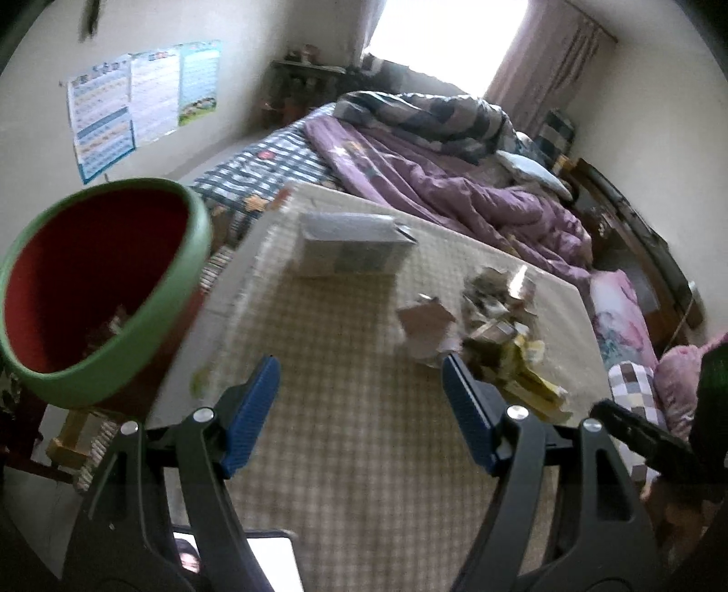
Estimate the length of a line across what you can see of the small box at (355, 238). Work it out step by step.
True span: about 5.6 cm
Edge pixels: (354, 273), (356, 213)
Span in pixels = sqrt((356 - 354)^2 + (273 - 213)^2) = 60 px
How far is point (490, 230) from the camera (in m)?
0.955
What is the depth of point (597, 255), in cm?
122.1
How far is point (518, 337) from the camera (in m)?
0.221
